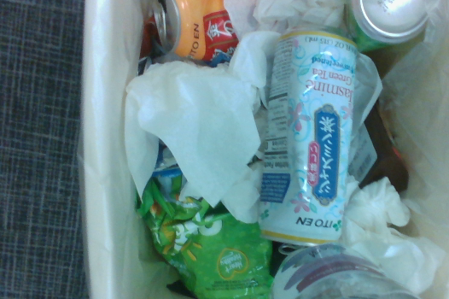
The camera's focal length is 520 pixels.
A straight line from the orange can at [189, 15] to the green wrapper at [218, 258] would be 17.3 centimetres long.
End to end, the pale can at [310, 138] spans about 13.6 centimetres.
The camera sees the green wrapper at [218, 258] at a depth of 38.3 centimetres.
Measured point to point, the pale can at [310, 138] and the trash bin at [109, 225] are 13.3 centimetres apart.
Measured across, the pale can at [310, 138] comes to 5.5 centimetres.
